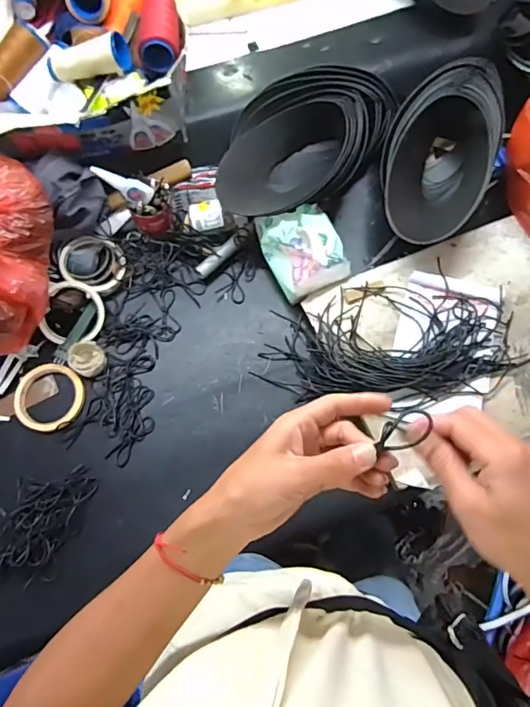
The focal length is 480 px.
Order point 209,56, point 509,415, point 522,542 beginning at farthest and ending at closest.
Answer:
1. point 209,56
2. point 509,415
3. point 522,542

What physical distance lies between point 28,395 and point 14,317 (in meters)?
0.12

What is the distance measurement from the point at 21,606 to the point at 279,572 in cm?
36.1

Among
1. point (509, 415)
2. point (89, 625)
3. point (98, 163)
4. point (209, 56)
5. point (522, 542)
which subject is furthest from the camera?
point (209, 56)

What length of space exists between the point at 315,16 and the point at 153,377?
0.65 meters

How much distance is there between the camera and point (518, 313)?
691 mm

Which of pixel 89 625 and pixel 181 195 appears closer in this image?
pixel 89 625

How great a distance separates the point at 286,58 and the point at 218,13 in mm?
135

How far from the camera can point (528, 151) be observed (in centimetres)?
65.2

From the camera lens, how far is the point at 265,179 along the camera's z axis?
0.74 metres

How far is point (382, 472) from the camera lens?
322 mm

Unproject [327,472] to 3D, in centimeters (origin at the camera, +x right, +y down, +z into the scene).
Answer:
(4.0, 7.6, 31.0)

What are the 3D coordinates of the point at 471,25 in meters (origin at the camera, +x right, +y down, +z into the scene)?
(0.337, -0.535, 0.785)

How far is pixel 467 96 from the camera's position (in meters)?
0.70

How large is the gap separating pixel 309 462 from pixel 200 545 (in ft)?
0.30

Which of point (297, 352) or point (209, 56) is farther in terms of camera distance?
point (209, 56)

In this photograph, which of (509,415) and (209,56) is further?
(209,56)

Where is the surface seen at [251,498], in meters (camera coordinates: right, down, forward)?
(-0.008, 0.091, 0.303)

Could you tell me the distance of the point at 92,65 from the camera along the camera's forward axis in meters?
0.62

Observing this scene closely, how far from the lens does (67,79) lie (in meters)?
0.63

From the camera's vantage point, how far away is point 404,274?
70.7cm

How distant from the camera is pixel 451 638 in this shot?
1.493ft

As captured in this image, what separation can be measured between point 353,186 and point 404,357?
324 millimetres
